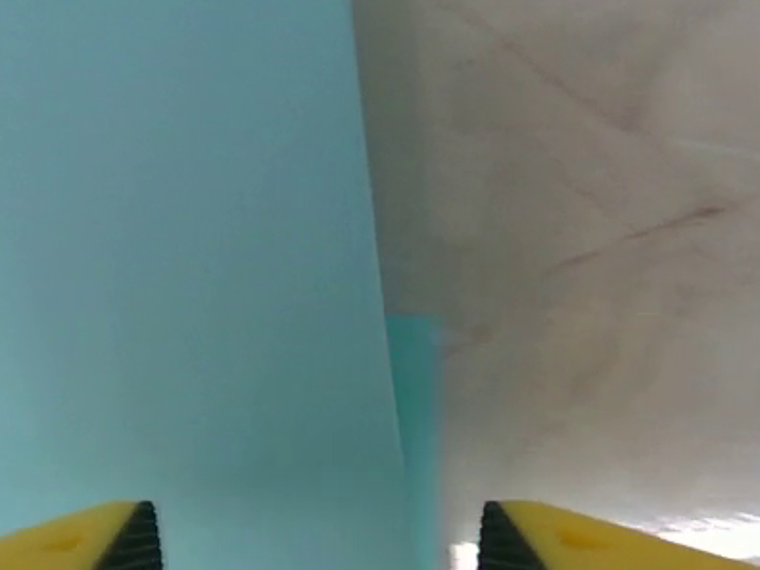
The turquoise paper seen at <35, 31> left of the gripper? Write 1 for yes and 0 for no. 1
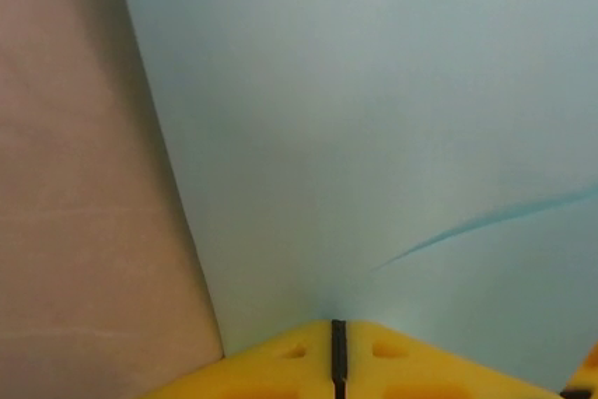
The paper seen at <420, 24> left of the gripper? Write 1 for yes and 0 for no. 0
